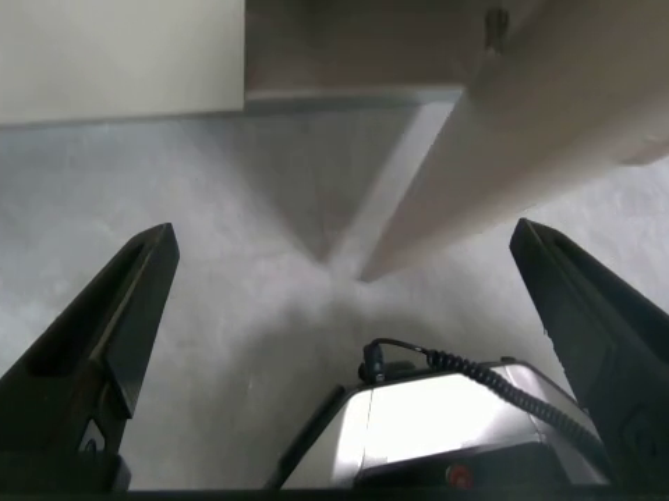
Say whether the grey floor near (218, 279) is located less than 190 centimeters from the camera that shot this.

Yes.

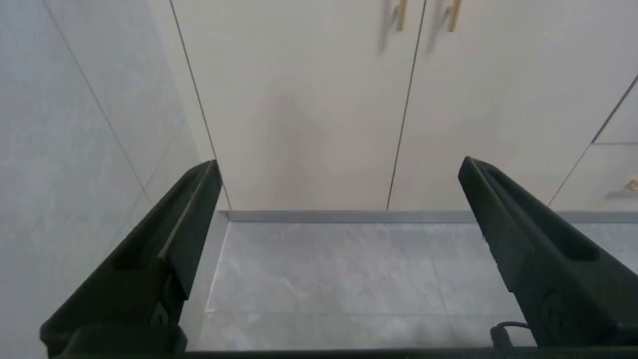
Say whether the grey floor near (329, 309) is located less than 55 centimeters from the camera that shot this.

No.

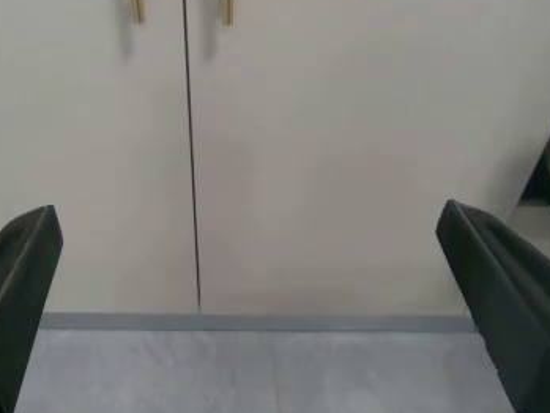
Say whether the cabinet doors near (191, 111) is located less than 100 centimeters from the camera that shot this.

Yes.

